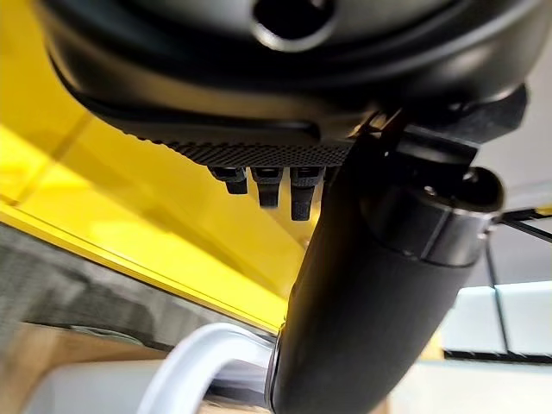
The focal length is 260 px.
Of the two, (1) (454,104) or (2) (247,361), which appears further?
(2) (247,361)

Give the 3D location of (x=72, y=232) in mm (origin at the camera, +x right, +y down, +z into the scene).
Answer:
(-287, 20, 349)

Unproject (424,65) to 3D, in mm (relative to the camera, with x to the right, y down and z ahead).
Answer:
(22, -25, 43)

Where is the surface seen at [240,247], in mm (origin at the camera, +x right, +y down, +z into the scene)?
(-110, 70, 598)

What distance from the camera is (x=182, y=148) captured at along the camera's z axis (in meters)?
0.085

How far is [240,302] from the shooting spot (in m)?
0.580

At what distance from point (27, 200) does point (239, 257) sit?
1.192ft

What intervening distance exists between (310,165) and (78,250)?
39.8cm

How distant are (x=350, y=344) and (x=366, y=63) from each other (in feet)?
0.213

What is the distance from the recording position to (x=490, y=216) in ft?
0.166

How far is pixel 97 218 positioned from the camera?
374mm

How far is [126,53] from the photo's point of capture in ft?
0.147

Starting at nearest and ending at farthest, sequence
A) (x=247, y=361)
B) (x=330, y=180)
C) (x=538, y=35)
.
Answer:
(x=538, y=35) < (x=330, y=180) < (x=247, y=361)

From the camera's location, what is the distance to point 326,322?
0.229ft

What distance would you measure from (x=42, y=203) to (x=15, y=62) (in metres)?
0.179

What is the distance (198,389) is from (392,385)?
165 millimetres

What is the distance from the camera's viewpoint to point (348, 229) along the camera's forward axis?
0.198 feet

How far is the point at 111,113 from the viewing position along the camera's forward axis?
0.190 ft

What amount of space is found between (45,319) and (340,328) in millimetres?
581

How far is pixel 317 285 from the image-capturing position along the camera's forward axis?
7.0 cm

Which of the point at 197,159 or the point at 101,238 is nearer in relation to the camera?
the point at 197,159

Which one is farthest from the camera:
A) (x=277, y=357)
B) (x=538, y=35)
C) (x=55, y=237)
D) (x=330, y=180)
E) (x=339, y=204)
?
(x=55, y=237)
